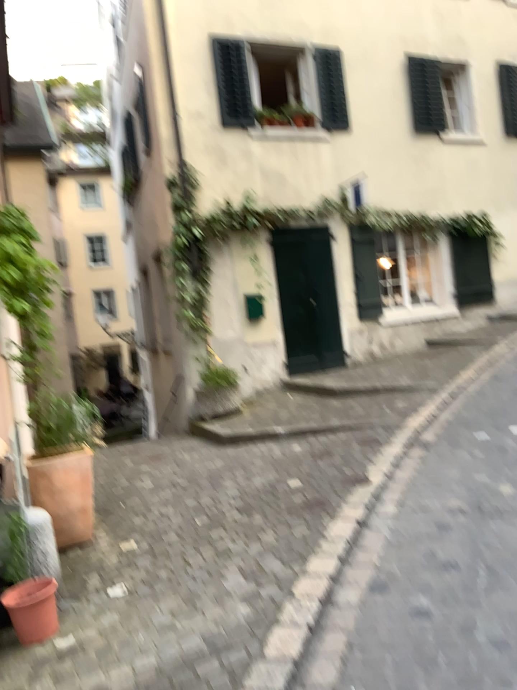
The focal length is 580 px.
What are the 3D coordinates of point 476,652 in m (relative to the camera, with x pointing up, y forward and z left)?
(-1.17, 2.18, -0.82)

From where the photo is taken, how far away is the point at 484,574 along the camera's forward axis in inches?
107

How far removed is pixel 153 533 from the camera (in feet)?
12.9

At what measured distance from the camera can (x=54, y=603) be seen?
2867mm

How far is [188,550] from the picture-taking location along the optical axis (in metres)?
3.53

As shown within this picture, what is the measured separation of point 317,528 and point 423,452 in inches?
57.7

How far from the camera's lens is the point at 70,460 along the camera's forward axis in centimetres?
392

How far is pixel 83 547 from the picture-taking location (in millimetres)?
3895

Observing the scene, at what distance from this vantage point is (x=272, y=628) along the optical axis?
8.18 ft

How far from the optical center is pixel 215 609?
275 centimetres

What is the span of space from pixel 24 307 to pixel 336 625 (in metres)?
2.88

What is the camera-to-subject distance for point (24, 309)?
403cm

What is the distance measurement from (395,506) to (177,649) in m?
1.72

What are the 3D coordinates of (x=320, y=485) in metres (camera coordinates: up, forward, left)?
(-1.03, 4.20, -0.44)

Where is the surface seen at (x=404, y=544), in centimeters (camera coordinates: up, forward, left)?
(-110, 315, -79)
